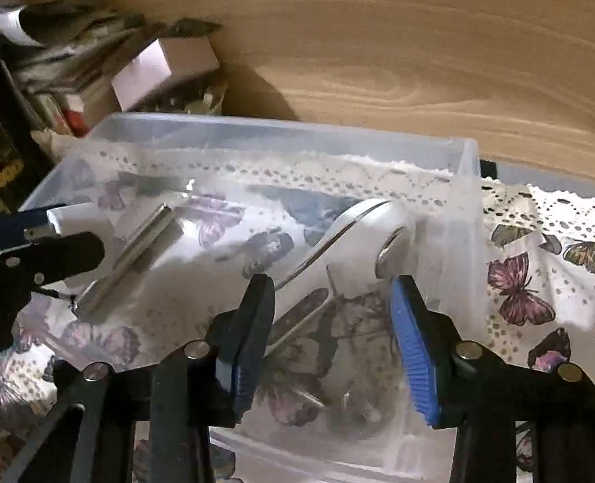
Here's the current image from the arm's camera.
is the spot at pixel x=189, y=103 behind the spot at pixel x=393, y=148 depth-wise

Yes

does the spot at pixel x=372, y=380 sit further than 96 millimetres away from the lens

Yes

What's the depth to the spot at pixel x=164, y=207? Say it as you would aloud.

Two hundred forty millimetres

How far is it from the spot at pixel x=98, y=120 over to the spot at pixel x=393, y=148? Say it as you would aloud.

Two hundred fifty-six millimetres

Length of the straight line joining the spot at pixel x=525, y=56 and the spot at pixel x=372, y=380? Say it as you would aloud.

Two hundred forty-five millimetres

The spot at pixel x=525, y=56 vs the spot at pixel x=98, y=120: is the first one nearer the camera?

Yes

